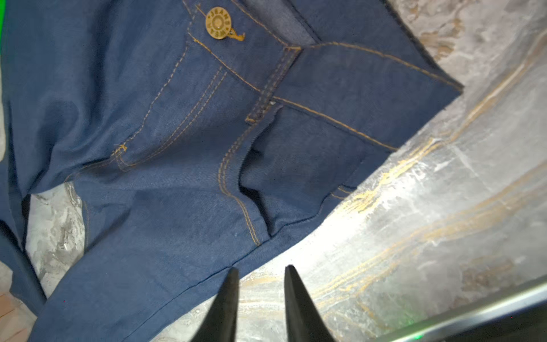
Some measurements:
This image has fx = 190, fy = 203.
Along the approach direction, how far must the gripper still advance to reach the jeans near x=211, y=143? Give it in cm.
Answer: Around 8.9 cm forward.
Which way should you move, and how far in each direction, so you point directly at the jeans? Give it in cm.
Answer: The move is 3.8 cm to the left and 3.3 cm up.
